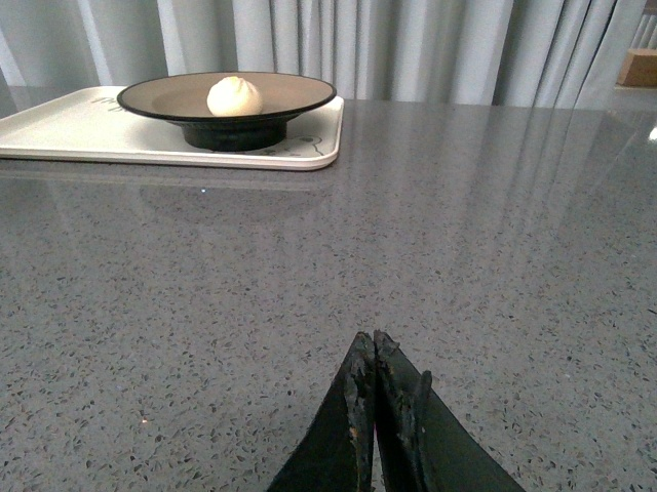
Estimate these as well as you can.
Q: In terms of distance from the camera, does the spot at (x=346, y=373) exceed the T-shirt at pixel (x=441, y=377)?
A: The camera can't see the T-shirt from here.
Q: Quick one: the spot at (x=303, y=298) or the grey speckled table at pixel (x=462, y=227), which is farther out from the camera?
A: the grey speckled table at pixel (x=462, y=227)
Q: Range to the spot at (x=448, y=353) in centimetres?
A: 19.5 centimeters
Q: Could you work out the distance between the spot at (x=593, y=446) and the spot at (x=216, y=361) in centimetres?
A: 15.9 centimeters
